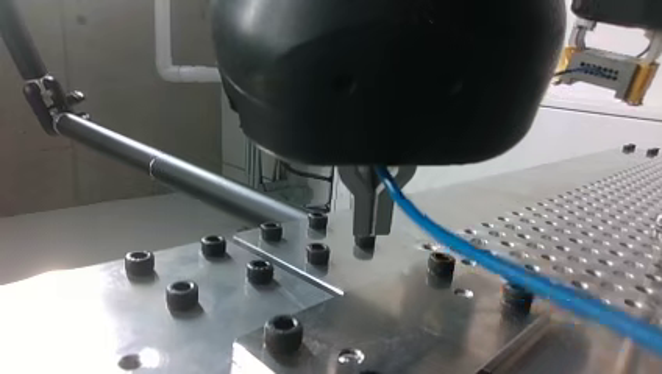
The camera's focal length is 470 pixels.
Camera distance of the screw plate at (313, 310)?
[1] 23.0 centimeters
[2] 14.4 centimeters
[2]
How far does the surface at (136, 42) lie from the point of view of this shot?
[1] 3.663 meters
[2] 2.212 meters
[2]
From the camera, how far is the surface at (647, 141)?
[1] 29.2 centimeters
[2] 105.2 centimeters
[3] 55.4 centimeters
[2]
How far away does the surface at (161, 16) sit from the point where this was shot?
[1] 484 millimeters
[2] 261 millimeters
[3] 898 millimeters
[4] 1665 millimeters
[4]
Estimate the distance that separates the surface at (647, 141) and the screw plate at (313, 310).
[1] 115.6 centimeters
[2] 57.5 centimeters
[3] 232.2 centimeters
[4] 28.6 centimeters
[1]
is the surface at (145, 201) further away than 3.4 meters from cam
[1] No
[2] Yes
[1]
